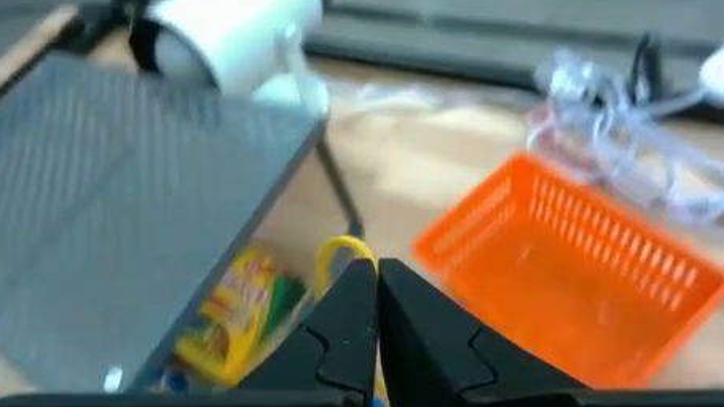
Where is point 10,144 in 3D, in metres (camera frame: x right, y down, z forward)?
(-0.284, -0.048, 0.402)

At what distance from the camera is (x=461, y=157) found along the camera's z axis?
46.2 cm

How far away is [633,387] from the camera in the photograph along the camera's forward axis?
28.2cm

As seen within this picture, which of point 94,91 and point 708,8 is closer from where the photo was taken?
point 94,91

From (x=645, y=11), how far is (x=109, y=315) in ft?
6.494

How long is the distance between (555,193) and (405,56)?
9.31 inches

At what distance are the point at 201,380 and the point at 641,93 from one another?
1.357 feet

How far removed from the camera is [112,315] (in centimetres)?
27.9

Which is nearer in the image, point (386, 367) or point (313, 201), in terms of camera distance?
point (386, 367)

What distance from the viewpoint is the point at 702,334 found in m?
0.335

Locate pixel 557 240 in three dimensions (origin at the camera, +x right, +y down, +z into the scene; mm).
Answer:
(144, 27, 392)

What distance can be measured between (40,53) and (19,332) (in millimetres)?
628

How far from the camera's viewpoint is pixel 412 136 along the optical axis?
0.489 metres

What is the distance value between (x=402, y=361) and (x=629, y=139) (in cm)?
39.6

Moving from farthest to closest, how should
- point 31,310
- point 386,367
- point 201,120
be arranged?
point 201,120
point 31,310
point 386,367

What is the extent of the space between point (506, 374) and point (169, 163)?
1.047ft

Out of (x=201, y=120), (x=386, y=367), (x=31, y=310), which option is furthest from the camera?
(x=201, y=120)

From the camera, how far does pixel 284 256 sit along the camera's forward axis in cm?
44.5

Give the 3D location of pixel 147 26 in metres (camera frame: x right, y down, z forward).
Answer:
(-0.176, -0.145, 0.414)

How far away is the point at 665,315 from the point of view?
0.343 metres

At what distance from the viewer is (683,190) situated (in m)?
0.392

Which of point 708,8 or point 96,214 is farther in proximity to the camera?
point 708,8

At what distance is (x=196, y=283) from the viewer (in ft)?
0.913
